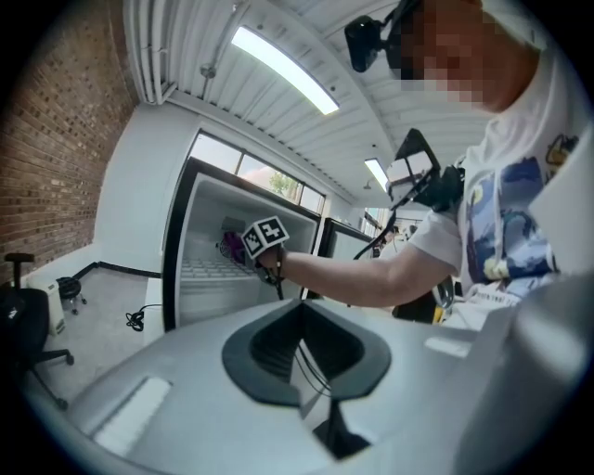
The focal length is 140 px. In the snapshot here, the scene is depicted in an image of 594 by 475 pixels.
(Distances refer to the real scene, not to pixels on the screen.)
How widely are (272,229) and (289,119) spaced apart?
87.59 inches

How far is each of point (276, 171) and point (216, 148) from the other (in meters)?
1.292

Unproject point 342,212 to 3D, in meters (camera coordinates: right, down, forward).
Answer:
(1.273, -0.630, 4.056)

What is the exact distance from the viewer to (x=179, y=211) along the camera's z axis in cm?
16.8

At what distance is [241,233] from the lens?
0.452m

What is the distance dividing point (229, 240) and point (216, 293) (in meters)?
0.206

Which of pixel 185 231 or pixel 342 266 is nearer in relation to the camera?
pixel 185 231

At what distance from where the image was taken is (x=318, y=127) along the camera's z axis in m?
1.796

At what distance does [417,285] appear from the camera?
7.67 inches

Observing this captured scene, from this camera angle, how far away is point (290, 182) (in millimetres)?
3234

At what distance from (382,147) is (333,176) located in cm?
163.4

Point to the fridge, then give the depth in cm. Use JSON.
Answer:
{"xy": [181, 250], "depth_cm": 17.9}

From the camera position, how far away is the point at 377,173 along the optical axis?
2.024 metres

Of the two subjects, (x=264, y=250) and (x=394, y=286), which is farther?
(x=264, y=250)

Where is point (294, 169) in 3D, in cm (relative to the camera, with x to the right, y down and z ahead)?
(-10.2, -140.8, 288.1)

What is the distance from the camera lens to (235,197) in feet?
0.882

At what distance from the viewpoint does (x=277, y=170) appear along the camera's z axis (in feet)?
9.603

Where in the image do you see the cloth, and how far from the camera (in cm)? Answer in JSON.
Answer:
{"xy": [229, 245], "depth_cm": 40.5}

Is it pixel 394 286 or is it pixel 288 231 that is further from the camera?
pixel 288 231
